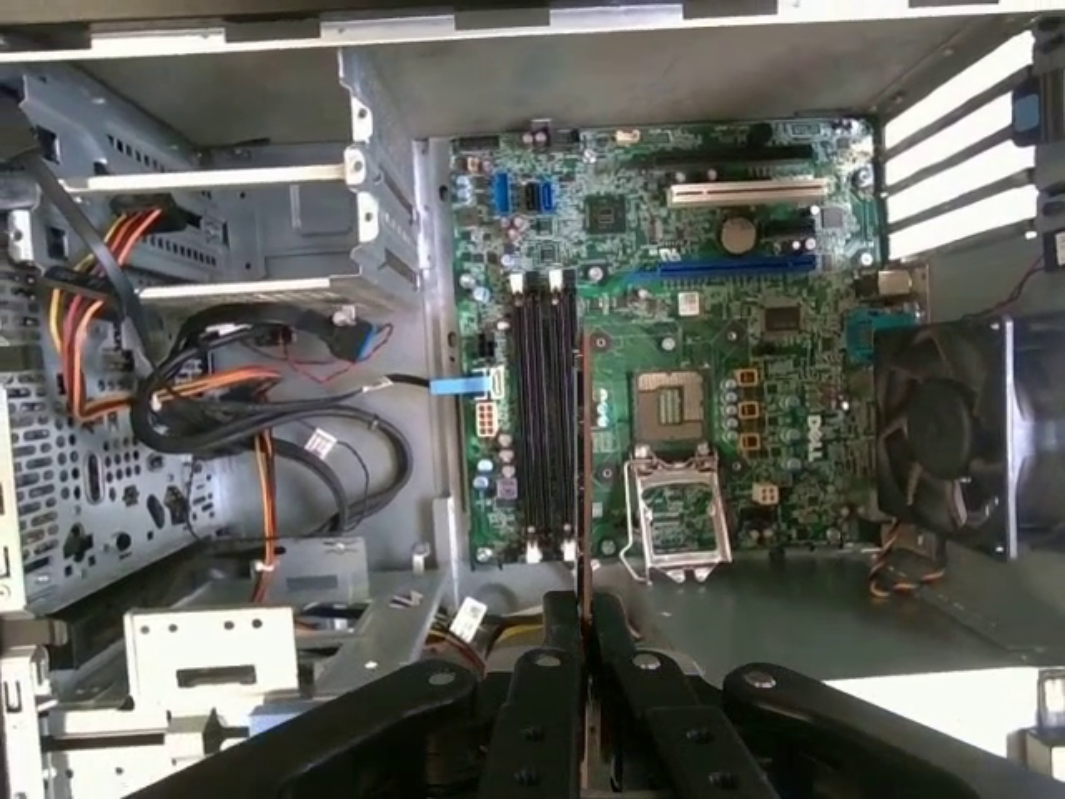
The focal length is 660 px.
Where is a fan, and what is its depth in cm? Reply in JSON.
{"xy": [941, 433], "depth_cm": 28.0}
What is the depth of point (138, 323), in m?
0.24
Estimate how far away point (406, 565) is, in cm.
39.2
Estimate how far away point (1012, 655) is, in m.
0.25
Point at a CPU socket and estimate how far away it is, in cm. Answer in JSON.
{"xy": [674, 418], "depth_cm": 37.6}
